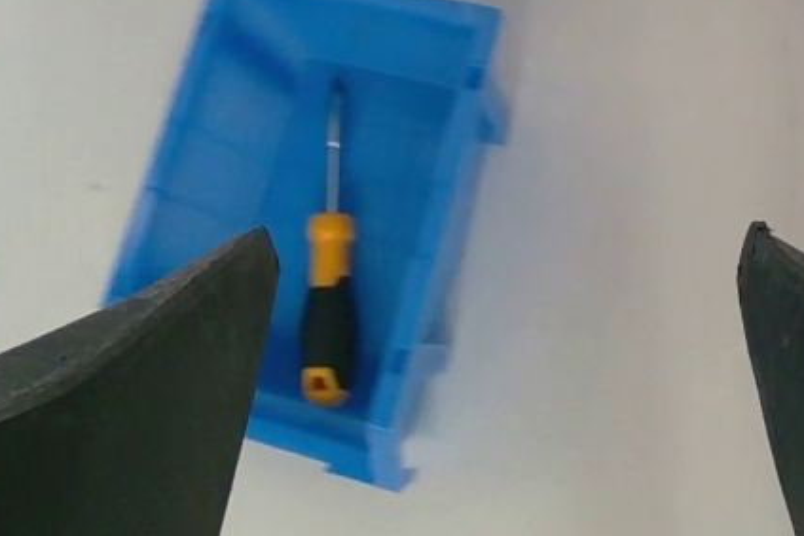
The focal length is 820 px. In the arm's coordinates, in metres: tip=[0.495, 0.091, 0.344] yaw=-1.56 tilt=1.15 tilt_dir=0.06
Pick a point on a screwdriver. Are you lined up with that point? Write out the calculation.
Screwdriver: at (330, 332)
Spot straight below the gripper: (580, 333)
Error right in the picture ~ -0.136 m
Error up in the picture ~ 0.000 m
Picture right, in the arm's axes = (cos(yaw), sin(yaw)) = (cos(-1.56), sin(-1.56)) = (0.011, -1.000)
Picture up, in the arm's axes = (-sin(yaw), cos(yaw)) = (1.000, 0.011)
Move = error right * picture right + error up * picture up = -0.136 * (0.011, -1.000) + 0.000 * (1.000, 0.011) = (-0.001, 0.136) m
Target = tip + move = (0.495, 0.091) + (-0.001, 0.136) = (0.494, 0.227) m
Length of the move = sqrt((-0.001)**2 + 0.136**2) = 0.136 m
Lined up (within 0.02 m)? 0.136 >= 0.02, so no
